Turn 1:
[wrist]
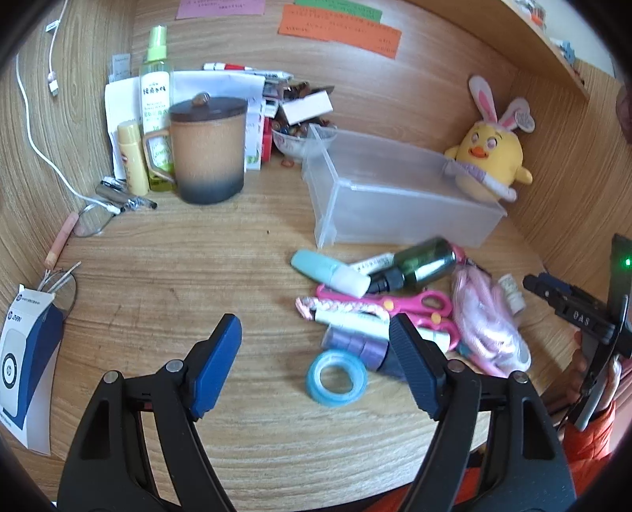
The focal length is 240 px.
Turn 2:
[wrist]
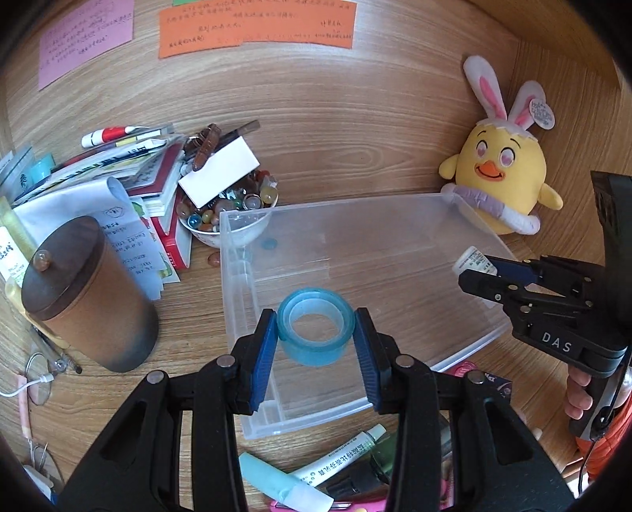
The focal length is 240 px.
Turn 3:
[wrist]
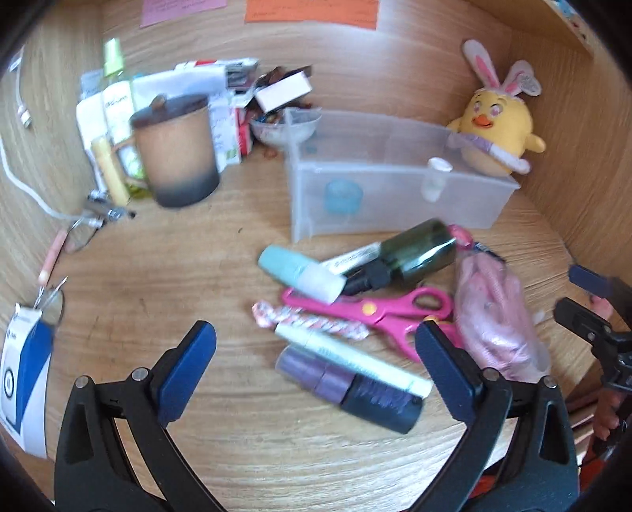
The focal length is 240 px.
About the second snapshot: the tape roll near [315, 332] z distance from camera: 20.4 cm
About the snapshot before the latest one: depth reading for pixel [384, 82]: 24.0 cm
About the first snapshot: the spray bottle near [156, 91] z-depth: 17.3 cm
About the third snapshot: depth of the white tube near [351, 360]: 13.6 cm
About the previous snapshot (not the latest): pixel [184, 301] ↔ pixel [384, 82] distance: 34.0 cm
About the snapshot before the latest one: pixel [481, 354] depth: 18.9 cm
